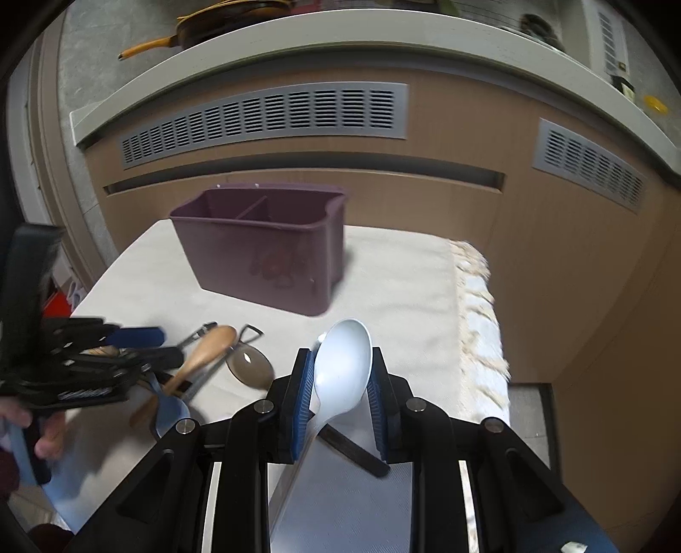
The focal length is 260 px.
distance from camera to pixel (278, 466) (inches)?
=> 6.1 inches
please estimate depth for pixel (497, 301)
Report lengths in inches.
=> 17.1 inches
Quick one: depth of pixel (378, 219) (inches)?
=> 15.3 inches
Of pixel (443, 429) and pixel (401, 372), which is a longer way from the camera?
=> pixel (401, 372)
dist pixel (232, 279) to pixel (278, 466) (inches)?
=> 7.5 inches
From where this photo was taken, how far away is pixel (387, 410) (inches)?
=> 3.0 inches
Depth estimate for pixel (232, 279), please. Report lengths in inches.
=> 10.5 inches
